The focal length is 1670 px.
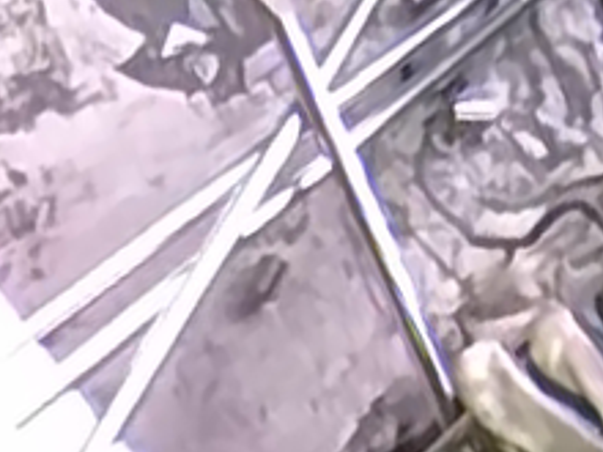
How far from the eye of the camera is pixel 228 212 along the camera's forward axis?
1110 millimetres

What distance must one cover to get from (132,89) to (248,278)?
17.6 centimetres

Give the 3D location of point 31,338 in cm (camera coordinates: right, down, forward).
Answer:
(-16.6, 7.0, 102.6)

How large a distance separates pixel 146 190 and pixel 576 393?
618 mm

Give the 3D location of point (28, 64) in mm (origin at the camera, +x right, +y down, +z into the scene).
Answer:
(-216, -128, 1315)

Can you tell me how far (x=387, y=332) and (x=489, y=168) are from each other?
15.2 centimetres

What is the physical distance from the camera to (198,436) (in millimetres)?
1269

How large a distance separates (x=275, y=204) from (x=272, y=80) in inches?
8.22

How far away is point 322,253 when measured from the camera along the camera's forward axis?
4.285 feet

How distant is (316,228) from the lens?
131.0cm

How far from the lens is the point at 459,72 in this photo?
1322mm

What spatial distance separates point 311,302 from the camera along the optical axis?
129.8 cm

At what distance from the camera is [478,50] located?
1.322m

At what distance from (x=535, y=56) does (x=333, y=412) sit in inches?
12.78

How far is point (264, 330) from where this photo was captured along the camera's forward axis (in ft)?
4.228

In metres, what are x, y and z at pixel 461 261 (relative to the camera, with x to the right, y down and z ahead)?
(0.123, 0.027, 1.322)

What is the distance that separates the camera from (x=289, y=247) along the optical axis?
130.1 centimetres
